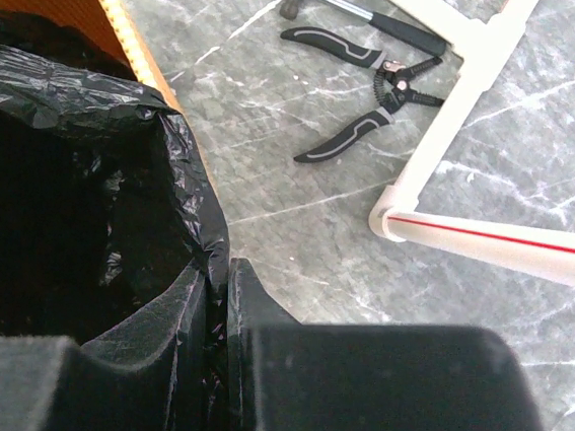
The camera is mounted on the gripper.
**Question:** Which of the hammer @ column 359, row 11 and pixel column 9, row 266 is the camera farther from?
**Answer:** The hammer @ column 359, row 11

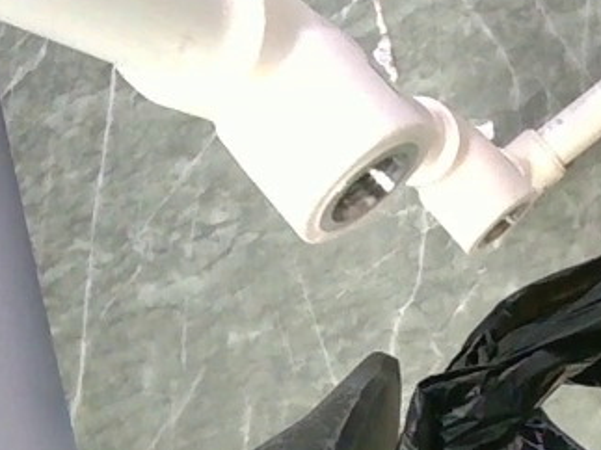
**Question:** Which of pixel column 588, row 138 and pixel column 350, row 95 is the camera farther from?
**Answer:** Pixel column 588, row 138

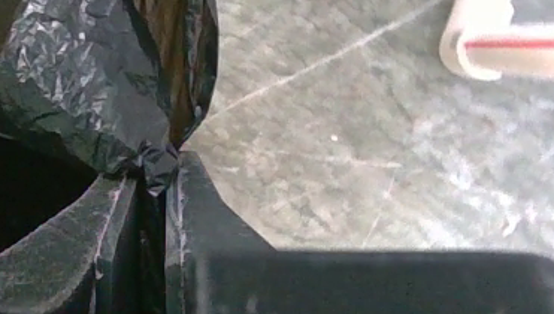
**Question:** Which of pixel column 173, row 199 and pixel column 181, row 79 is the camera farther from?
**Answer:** Pixel column 181, row 79

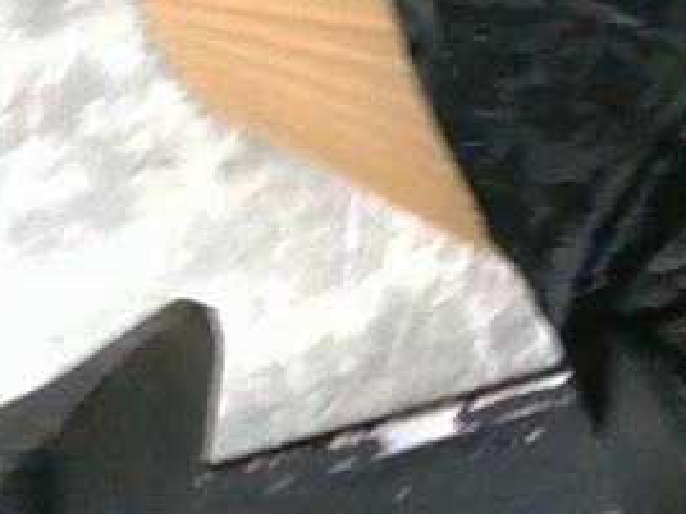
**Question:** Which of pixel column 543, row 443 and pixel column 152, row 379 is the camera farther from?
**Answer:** Pixel column 543, row 443

